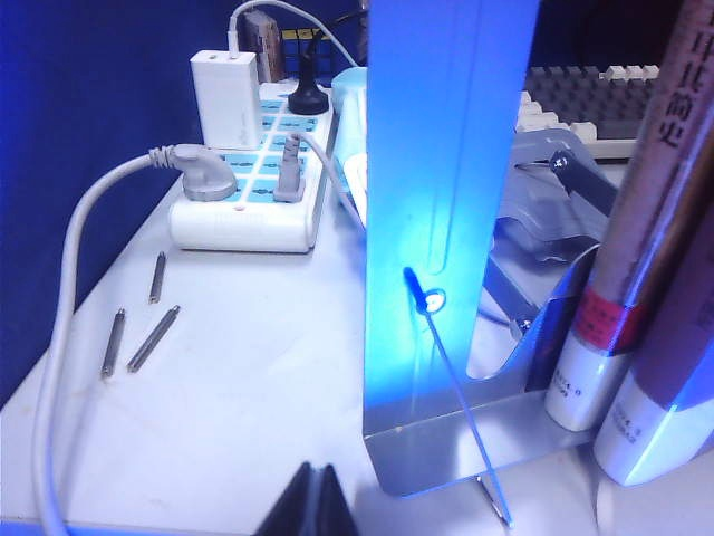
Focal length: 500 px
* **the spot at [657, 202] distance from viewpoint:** 15.7cm
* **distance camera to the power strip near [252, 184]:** 38.0cm
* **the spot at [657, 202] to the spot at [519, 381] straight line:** 11.0cm
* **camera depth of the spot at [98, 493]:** 23.0cm
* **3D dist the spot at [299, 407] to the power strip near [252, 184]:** 18.4cm
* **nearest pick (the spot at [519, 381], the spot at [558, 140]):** the spot at [519, 381]
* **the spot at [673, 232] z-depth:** 16.0cm
